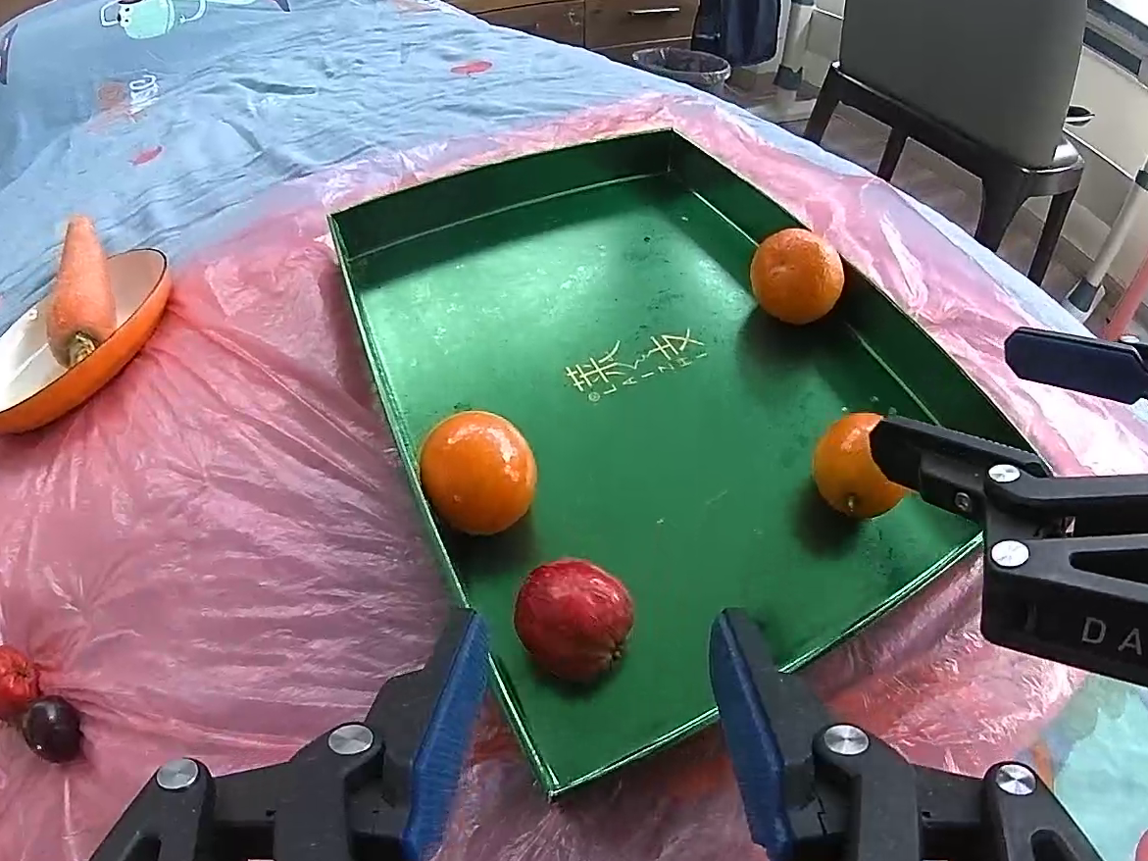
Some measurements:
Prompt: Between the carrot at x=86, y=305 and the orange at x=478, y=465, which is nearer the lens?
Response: the orange

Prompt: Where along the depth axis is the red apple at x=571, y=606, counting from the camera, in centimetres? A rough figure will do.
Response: 17 cm

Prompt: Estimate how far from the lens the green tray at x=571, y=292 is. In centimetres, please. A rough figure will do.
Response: 29 cm

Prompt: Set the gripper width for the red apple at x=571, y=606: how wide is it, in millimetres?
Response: 34 mm

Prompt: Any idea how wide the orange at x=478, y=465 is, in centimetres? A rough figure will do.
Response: 4 cm

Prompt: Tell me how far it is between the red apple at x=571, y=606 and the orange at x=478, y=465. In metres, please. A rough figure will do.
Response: 0.05 m

